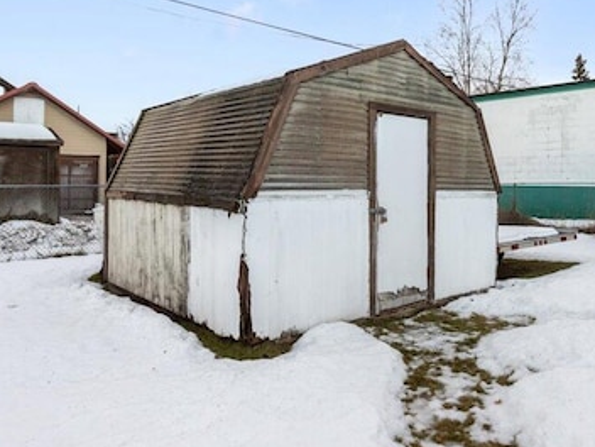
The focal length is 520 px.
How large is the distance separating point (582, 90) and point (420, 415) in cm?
1537

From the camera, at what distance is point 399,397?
14.3ft

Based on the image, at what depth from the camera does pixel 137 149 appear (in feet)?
29.7

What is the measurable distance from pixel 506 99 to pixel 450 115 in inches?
474

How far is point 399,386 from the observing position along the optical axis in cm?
454

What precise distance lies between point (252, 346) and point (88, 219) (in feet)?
59.8

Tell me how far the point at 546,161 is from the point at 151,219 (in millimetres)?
14077

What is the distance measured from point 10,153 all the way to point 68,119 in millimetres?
7039

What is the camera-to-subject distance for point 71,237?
16177 millimetres

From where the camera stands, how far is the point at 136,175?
8.44 metres

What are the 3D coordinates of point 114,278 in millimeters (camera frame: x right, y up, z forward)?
(-2833, -852, 8849)

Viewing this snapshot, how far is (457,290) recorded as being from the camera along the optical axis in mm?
7641

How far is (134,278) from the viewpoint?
8.03 metres

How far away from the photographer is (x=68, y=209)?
24731mm

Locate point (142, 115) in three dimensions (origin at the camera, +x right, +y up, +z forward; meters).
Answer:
(-2.62, 1.87, 9.50)

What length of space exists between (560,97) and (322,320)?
14.3 m

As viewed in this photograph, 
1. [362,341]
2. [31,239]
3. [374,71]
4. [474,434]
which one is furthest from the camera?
[31,239]

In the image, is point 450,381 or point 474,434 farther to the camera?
point 450,381

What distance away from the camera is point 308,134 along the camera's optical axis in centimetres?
592

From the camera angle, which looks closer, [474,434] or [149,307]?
[474,434]

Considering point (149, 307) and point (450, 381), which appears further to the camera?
point (149, 307)

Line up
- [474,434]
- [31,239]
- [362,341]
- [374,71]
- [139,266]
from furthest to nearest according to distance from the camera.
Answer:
1. [31,239]
2. [139,266]
3. [374,71]
4. [362,341]
5. [474,434]

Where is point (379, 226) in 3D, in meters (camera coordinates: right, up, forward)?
(1.05, -0.03, 6.60)
